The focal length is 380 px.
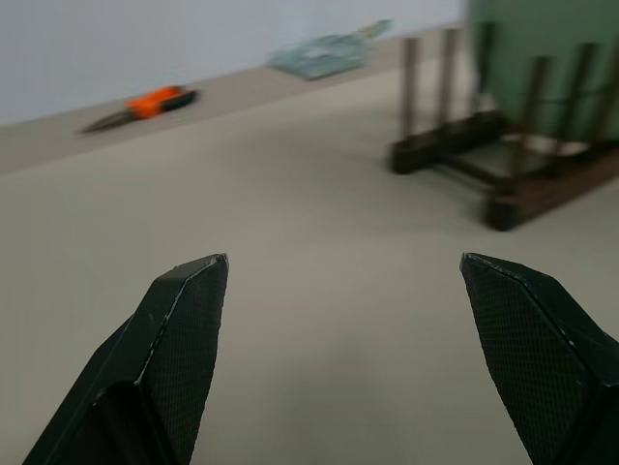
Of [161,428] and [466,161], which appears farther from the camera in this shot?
[466,161]

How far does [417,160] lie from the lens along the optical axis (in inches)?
11.69

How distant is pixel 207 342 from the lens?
8.4 centimetres

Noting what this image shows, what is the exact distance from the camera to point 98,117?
50.7 centimetres

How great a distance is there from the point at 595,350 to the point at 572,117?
21.8cm

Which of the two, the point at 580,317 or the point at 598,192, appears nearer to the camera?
the point at 580,317

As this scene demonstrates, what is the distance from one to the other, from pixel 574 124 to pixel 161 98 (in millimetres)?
464

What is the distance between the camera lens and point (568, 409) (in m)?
0.062

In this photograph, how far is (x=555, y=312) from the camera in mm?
68

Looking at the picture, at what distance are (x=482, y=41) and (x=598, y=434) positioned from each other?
306 mm

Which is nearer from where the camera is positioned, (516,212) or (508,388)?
(508,388)

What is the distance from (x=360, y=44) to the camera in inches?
23.44

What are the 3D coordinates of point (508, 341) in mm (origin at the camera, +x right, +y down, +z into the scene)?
(42, 23, 80)

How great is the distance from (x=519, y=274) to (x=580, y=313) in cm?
1.3

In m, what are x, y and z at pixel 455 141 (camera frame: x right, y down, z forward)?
(0.118, -0.075, 0.308)

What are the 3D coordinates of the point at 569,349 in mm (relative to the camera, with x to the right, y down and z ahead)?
(42, 19, 62)

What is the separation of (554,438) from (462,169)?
0.784 ft

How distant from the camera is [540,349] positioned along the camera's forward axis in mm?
69

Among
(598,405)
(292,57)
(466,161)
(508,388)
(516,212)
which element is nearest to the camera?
(598,405)

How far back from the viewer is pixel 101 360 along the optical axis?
0.061 meters

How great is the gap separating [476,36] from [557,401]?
0.307 meters

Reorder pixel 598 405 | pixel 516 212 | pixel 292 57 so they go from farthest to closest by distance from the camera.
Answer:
1. pixel 292 57
2. pixel 516 212
3. pixel 598 405

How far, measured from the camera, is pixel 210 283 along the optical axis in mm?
89
